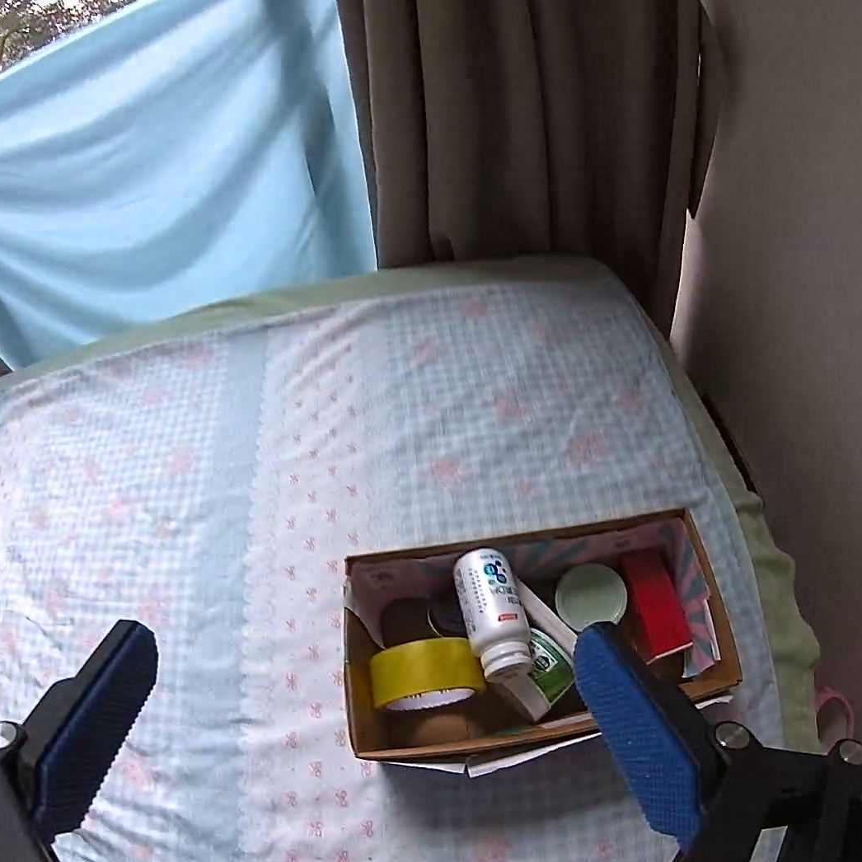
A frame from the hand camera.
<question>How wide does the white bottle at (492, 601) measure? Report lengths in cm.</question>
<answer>4.7 centimeters</answer>
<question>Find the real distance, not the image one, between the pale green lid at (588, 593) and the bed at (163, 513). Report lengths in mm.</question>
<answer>515 millimeters</answer>
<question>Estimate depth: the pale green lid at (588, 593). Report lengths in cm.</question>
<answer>42.5 centimeters</answer>
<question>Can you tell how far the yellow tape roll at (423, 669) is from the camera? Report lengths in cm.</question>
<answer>37.8 centimeters</answer>
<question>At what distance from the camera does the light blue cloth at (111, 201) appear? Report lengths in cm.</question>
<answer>86.3 centimeters</answer>
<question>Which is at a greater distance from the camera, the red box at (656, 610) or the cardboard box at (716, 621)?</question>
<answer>the red box</answer>
